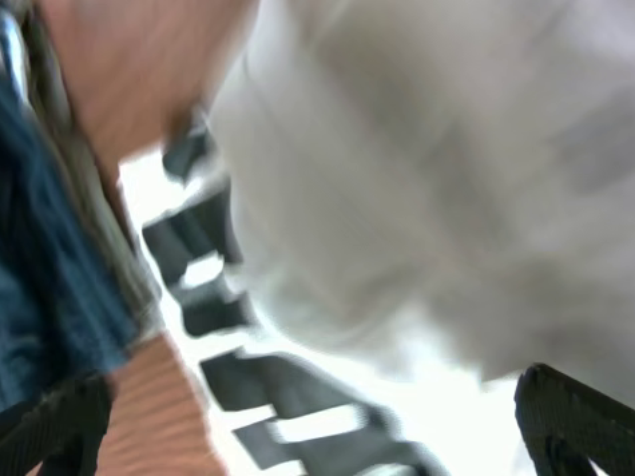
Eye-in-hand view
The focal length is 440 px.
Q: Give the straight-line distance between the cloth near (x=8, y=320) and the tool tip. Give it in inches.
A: About 7.6 inches
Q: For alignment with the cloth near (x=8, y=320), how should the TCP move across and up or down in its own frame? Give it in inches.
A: Left: 6.0 inches, down: 2.4 inches
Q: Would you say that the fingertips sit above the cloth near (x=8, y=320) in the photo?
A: No
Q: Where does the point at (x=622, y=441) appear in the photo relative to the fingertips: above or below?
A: Below
